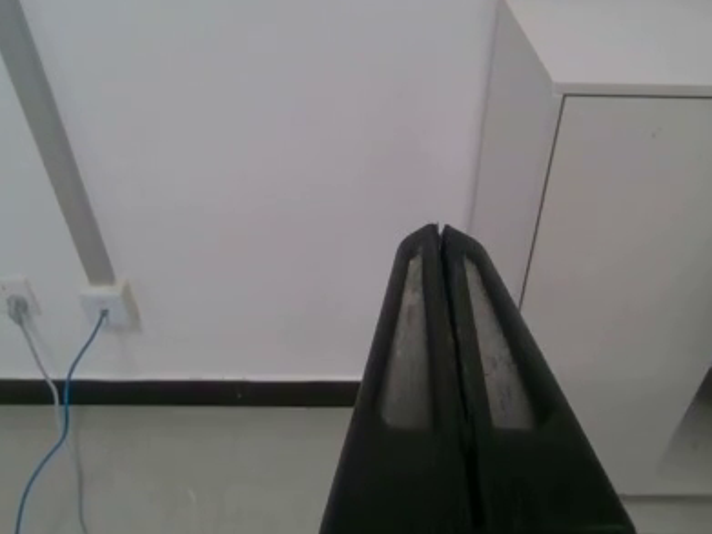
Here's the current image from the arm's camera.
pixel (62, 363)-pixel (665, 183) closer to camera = Pixel (665, 183)
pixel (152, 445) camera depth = 1.142 meters
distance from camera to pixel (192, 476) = 1.100 meters
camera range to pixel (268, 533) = 1.025 meters
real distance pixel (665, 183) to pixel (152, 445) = 0.994 meters
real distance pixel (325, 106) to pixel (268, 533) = 0.713 meters
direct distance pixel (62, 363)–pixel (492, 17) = 0.960 meters
